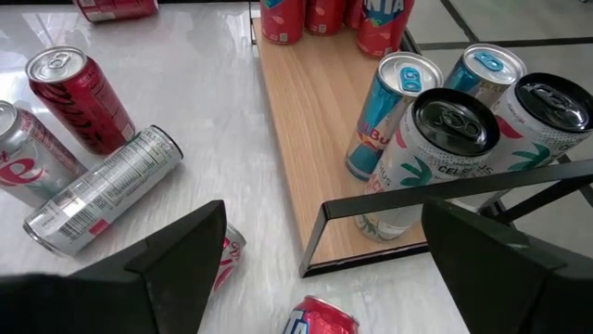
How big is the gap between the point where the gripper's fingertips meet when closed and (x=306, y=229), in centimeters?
20.5

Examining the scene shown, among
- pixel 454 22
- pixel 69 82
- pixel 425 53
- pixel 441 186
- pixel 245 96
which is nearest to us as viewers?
pixel 441 186

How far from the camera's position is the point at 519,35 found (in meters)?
2.02

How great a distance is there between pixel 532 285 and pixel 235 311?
0.962 ft

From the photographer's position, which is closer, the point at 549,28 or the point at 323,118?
the point at 323,118

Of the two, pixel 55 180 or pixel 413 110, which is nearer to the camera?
pixel 413 110

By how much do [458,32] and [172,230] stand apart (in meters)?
2.41

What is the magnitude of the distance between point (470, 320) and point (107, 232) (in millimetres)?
369

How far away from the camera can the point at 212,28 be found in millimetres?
542

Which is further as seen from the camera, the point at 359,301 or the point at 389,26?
the point at 389,26

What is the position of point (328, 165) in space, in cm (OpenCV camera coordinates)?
(3.9, -0.1, 35.1)

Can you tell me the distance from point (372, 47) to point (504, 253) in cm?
40.8

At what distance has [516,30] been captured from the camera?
2061 mm

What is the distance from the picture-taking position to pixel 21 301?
0.04 metres

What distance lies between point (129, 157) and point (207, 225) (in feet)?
0.95

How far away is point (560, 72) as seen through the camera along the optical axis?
184.2 cm

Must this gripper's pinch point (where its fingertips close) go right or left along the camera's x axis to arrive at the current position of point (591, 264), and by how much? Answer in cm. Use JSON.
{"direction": "right", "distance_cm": 5.6}

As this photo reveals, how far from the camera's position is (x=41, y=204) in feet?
1.01

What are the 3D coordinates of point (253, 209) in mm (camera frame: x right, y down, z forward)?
(-51, 52, 367)

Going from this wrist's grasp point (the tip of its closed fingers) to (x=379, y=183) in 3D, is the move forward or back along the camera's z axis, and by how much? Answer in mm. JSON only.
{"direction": "forward", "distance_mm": 137}

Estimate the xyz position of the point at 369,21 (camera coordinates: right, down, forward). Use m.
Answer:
(0.100, -0.194, 0.401)

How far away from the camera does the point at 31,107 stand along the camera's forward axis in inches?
16.57

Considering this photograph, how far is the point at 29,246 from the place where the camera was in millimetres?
327

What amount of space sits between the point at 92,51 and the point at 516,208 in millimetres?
625

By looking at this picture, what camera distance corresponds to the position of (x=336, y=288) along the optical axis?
32.4 cm

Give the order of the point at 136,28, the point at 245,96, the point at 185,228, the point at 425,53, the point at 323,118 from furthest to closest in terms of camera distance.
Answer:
1. the point at 425,53
2. the point at 136,28
3. the point at 245,96
4. the point at 323,118
5. the point at 185,228

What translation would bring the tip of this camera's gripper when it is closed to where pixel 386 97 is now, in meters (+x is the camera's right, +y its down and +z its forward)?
(0.063, -0.074, 0.131)
